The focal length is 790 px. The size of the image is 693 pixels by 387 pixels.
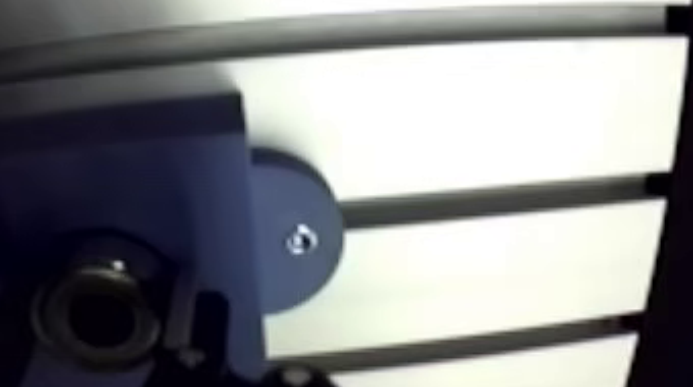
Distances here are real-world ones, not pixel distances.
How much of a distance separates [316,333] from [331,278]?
0.097 ft

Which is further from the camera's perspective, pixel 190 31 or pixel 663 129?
pixel 663 129

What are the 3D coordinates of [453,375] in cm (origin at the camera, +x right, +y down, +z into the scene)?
(3.4, 5.7, 24.0)

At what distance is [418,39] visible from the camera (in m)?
0.193

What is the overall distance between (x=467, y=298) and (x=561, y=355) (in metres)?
0.044

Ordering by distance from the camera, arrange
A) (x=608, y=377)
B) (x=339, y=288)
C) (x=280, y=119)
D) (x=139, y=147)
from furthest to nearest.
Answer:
(x=608, y=377), (x=339, y=288), (x=280, y=119), (x=139, y=147)

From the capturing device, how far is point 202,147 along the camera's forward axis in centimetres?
16.6

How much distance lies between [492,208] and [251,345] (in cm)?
7.7

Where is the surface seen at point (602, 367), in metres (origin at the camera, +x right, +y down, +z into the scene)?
(0.087, 0.057, 0.249)

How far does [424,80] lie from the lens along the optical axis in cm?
19.4

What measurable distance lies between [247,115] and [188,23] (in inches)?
1.08

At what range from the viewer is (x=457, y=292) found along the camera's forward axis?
225 millimetres

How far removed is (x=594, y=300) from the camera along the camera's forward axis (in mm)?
235

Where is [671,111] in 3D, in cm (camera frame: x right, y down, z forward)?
(9.4, -2.4, 20.9)

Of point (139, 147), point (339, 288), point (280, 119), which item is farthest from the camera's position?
point (339, 288)

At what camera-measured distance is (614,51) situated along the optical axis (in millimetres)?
198

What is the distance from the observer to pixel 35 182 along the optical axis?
16.4 cm

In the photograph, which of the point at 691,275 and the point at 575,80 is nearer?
the point at 575,80

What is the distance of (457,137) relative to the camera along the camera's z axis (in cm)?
20.2

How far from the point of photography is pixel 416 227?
0.698ft

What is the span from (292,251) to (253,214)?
0.046ft

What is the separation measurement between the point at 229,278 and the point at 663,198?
5.22 inches

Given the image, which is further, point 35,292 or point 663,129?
point 663,129
